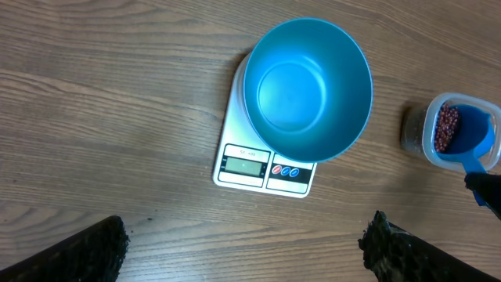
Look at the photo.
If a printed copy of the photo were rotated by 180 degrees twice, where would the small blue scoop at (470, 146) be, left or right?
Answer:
right
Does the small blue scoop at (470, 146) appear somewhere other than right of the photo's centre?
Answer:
no
